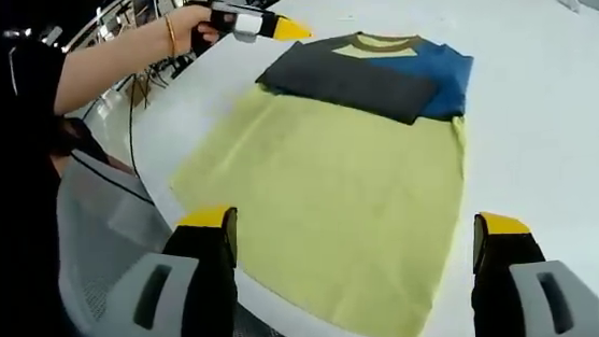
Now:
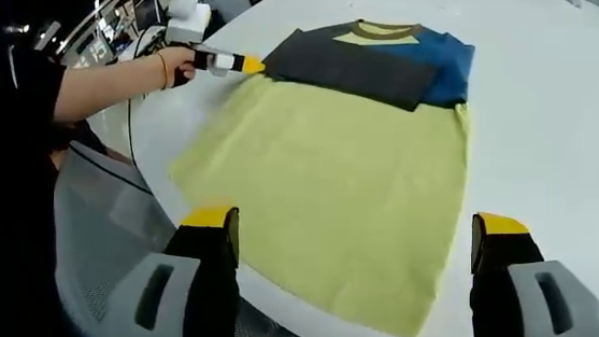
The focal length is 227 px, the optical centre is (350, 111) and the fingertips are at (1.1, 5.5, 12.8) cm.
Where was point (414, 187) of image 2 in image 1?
[412, 199]
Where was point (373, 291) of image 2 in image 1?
[371, 301]
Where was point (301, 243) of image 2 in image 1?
[301, 254]
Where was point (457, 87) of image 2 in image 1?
[455, 100]
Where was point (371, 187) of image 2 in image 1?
[370, 200]
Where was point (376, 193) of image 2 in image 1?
[375, 205]
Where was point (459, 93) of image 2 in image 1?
[457, 105]
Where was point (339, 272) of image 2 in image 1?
[338, 282]
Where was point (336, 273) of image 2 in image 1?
[335, 282]
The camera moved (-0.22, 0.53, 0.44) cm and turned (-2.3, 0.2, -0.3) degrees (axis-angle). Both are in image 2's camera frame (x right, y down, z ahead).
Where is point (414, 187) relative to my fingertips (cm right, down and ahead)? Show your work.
Same point in image 1: (412, 199)
Lens distortion: small
Without the rotation = (412, 199) rotated by (2.3, -0.2, 0.3) degrees = (410, 189)
Parallax in x = 410 - 414 = -4 px, too small to triangulate
Depth: about 19.6 cm
Right of the camera: about 5.9 cm
Down from the camera: about 7.1 cm
From the fingertips = (right, down, depth) - fingertips = (5.9, 7.1, 19.6) - (1.1, 5.5, 12.8) = (4.8, 1.6, 6.8) cm
Between the fingers? no
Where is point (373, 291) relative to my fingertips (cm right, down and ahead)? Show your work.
Same point in image 1: (371, 301)
Lens distortion: too large to triangulate
Depth: about 13.8 cm
Right of the camera: about 1.8 cm
Down from the camera: about 14.3 cm
From the fingertips = (right, down, depth) - fingertips = (1.8, 14.3, 13.8) - (1.1, 5.5, 12.8) = (0.7, 8.8, 1.0) cm
Between the fingers? no
